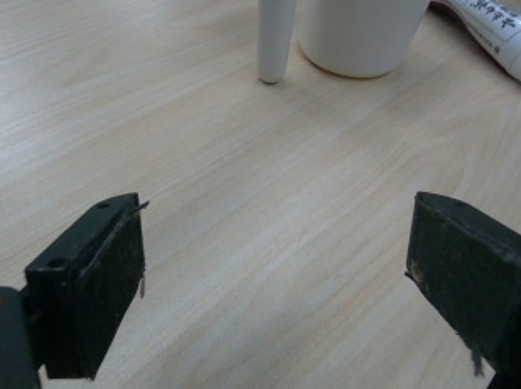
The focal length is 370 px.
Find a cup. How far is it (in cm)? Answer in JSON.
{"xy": [361, 27], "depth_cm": 20.1}
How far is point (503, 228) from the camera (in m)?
0.075
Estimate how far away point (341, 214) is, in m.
0.164
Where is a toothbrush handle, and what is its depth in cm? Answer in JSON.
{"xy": [273, 36], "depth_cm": 19.4}
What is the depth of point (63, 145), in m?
0.183
